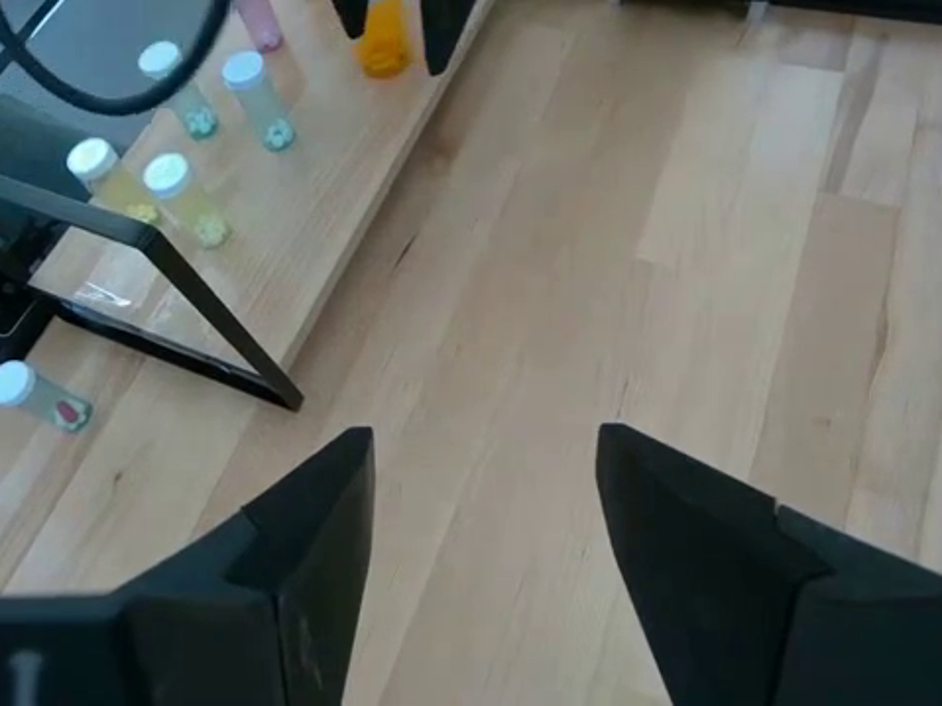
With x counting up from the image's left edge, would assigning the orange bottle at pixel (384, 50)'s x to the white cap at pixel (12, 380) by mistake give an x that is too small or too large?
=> too large
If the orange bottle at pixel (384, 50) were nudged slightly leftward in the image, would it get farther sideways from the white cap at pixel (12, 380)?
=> no
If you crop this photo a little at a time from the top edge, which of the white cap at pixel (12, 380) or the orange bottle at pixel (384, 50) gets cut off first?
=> the orange bottle
